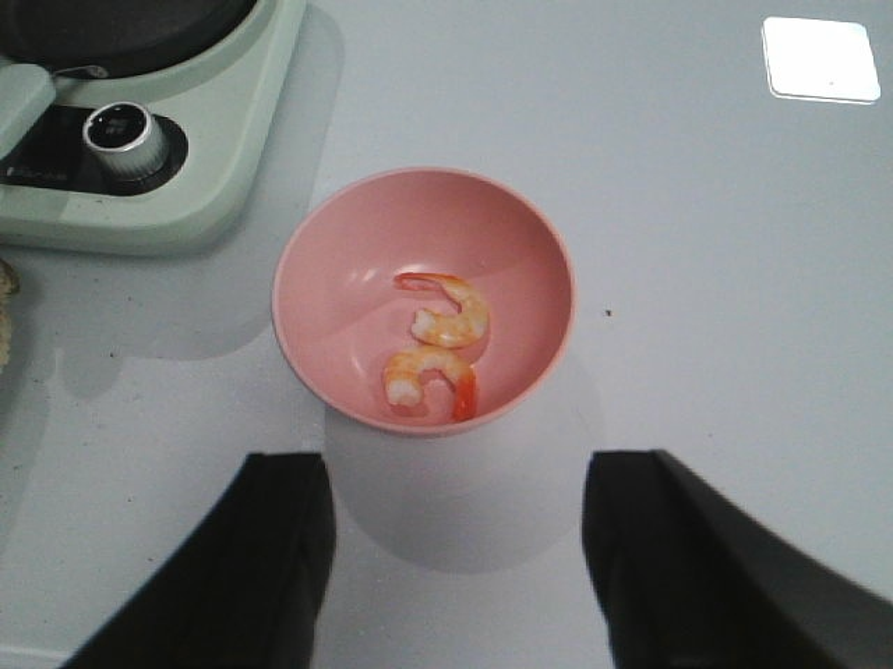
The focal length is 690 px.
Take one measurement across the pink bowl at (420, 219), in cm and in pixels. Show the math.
Actual size ≈ 13.3 cm
Edges: (272, 301), (574, 301)
Apparent size = 574 - 272 = 302 px
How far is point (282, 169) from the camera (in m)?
0.409
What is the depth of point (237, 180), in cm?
33.9
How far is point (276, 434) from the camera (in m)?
0.338
